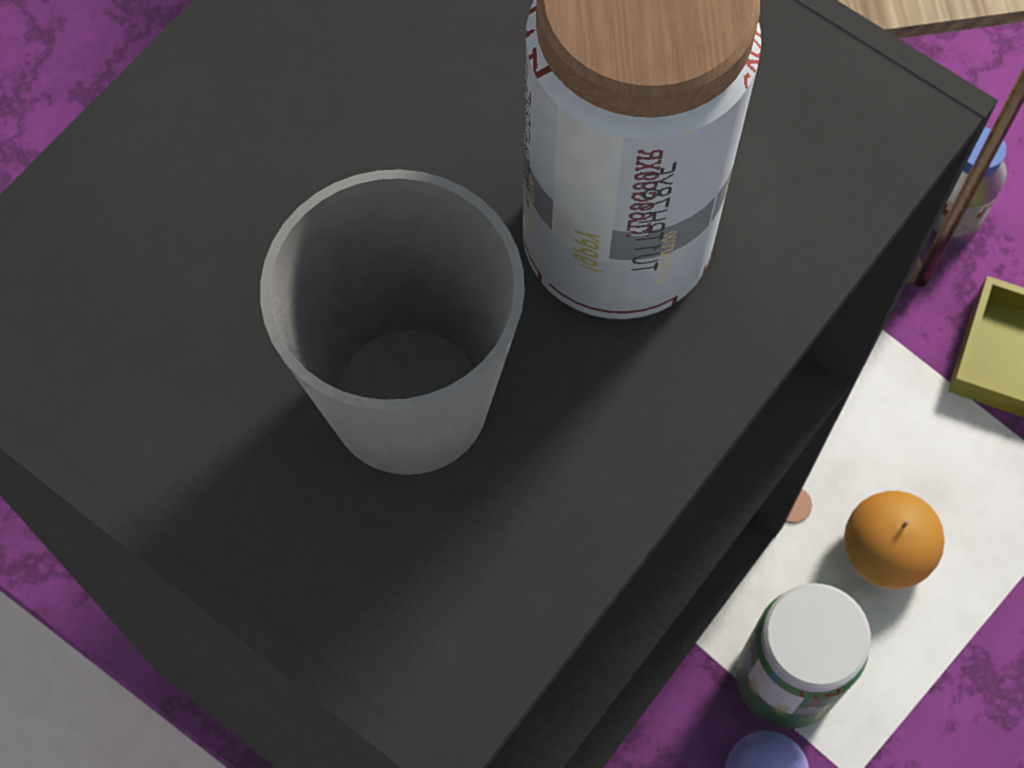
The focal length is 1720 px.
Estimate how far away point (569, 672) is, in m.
0.81
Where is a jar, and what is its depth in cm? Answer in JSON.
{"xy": [803, 655], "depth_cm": 96.8}
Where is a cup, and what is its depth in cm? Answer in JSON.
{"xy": [395, 313], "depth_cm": 57.6}
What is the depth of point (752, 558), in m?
1.10
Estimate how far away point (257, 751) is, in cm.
104.6
